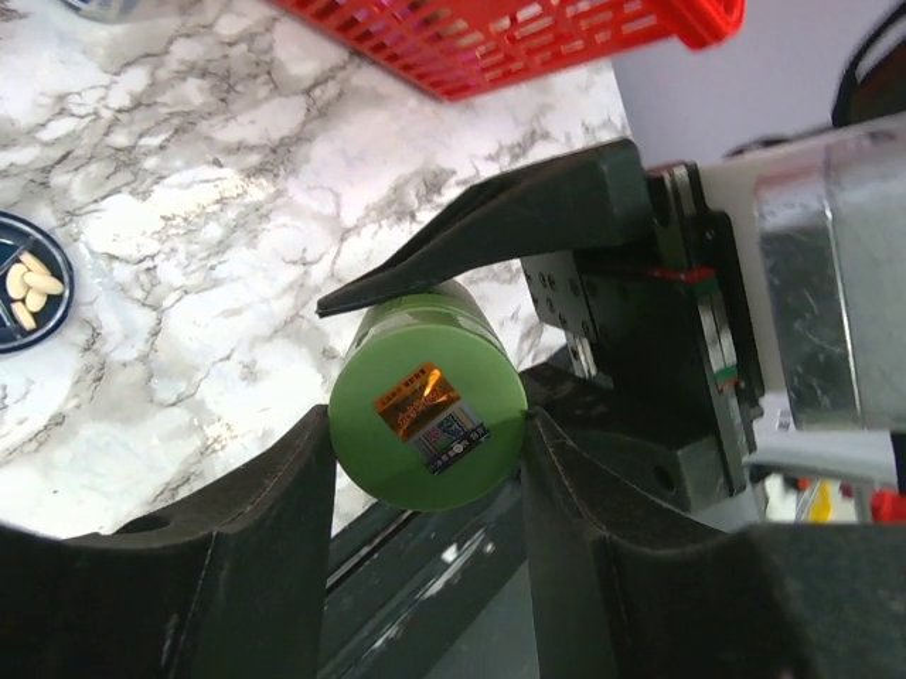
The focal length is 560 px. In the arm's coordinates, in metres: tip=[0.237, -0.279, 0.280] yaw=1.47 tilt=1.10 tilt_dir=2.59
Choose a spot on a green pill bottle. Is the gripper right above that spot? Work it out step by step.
Green pill bottle: pixel (426, 410)
Going straight down, the gripper lands at: (433, 416)
Offset right in the picture ≈ -0.010 m
Offset up in the picture ≈ 0.003 m
Picture right, in the arm's axes = (cos(yaw), sin(yaw)) = (cos(1.47), sin(1.47)) = (0.101, 0.995)
Picture up, in the arm's axes = (-sin(yaw), cos(yaw)) = (-0.995, 0.101)
Move = offset right × picture right + offset up × picture up = -0.010 × (0.101, 0.995) + 0.003 × (-0.995, 0.101) = (-0.004, -0.010) m
Target = tip + move = (0.237, -0.279) + (-0.004, -0.010) = (0.233, -0.289) m
Distance to move = √((-0.004)² + (-0.010)²) = 0.011 m
Lined up (within 0.02 m)? 0.011 < 0.02, so yes
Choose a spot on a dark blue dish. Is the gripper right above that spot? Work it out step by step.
Dark blue dish: pixel (20, 236)
Going straight down, the gripper lands at: (433, 416)
Offset right in the picture ≈ -0.083 m
Offset up in the picture ≈ 0.085 m
Picture right, in the arm's axes = (cos(yaw), sin(yaw)) = (cos(1.47), sin(1.47)) = (0.101, 0.995)
Picture up, in the arm's axes = (-sin(yaw), cos(yaw)) = (-0.995, 0.101)
Move = offset right × picture right + offset up × picture up = -0.083 × (0.101, 0.995) + 0.085 × (-0.995, 0.101) = (-0.093, -0.074) m
Target = tip + move = (0.237, -0.279) + (-0.093, -0.074) = (0.144, -0.353) m
Distance to move = √((-0.093)² + (-0.074)²) = 0.119 m
Lined up (within 0.02 m)? 0.119 ≥ 0.02, so no
